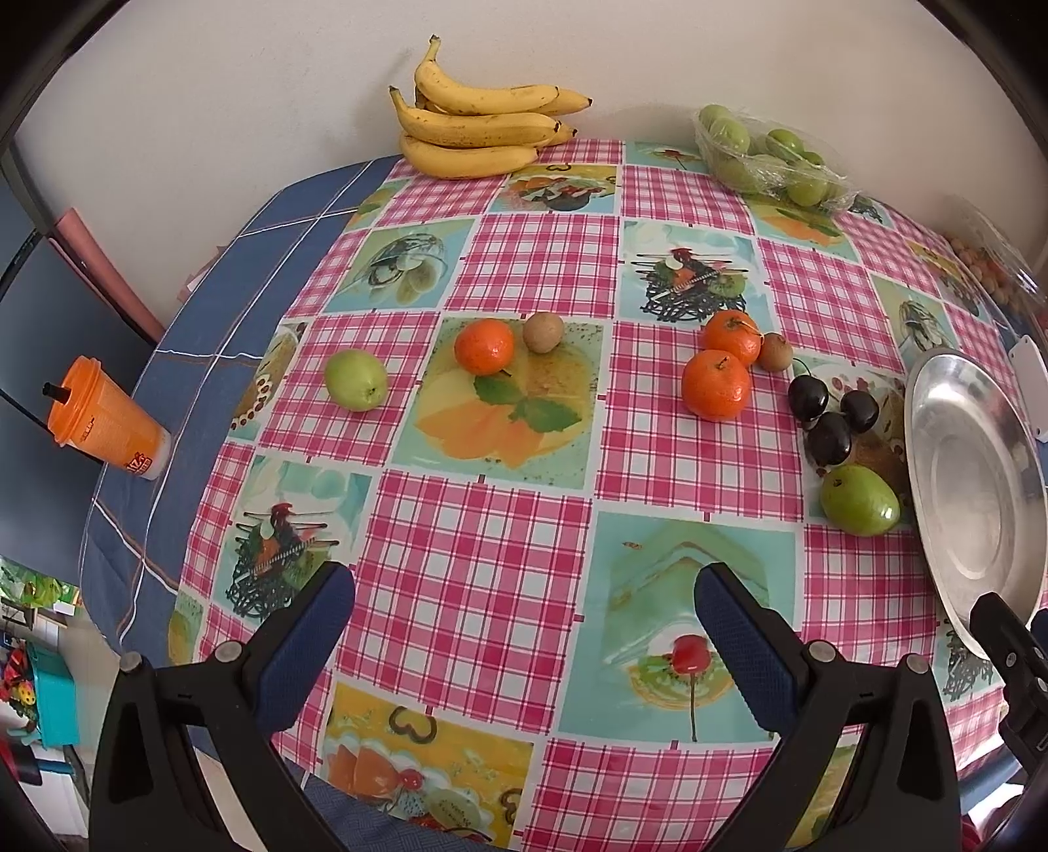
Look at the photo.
Which object has less sideways clearance from the picture's left border, the small green apple at pixel <356, 379> or the kiwi at pixel <543, 331>?
A) the kiwi B) the small green apple
Answer:
B
If the large green fruit at pixel <859, 500> and the small green apple at pixel <356, 379> swapped places, would the large green fruit at pixel <859, 500> end up farther right in the picture?
A) no B) yes
Answer:
A
Scanning upward from the bottom edge of the image, which of the large green fruit at pixel <859, 500> or the kiwi at pixel <543, 331> do you hit first?
A) the large green fruit B) the kiwi
Answer:
A
Would 'it's to the left of the kiwi at pixel <543, 331>' be a correct hint for locating the large green fruit at pixel <859, 500> in this photo?
A) no B) yes
Answer:
A
